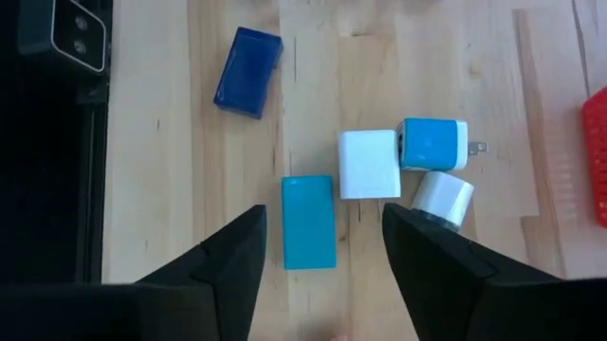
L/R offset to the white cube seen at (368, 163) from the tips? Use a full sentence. In the left-right direction, the white cube seen at (368, 163) is displaced from the claw by 0.033 metres to the right.
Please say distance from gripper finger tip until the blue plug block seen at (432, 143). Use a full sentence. The blue plug block seen at (432, 143) lies roughly 0.118 metres from the fingertips.
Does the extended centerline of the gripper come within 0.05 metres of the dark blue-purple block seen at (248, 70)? no
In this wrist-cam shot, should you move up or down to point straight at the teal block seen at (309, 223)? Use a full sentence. In image space, the end effector points at the teal block seen at (309, 223) after moving down.
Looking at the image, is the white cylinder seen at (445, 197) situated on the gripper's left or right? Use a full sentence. From the hand's current position, the white cylinder seen at (445, 197) is to the right.
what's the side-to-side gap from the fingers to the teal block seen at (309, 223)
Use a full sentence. I need to move sideways to line up with the teal block seen at (309, 223), and the move is 0.005 metres to the left.
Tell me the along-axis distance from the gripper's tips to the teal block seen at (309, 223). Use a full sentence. In the pointing direction, the distance still to close between the jaws and the teal block seen at (309, 223) is 0.088 metres.
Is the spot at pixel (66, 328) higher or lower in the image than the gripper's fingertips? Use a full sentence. In the image, the spot at pixel (66, 328) appears lower than the gripper's fingertips.
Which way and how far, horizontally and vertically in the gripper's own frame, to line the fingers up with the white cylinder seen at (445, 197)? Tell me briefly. Go 0.079 metres to the right and 0.029 metres down.
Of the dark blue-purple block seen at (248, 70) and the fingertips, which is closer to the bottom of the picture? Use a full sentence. The fingertips are nearer the bottom of the picture than the dark blue-purple block seen at (248, 70).
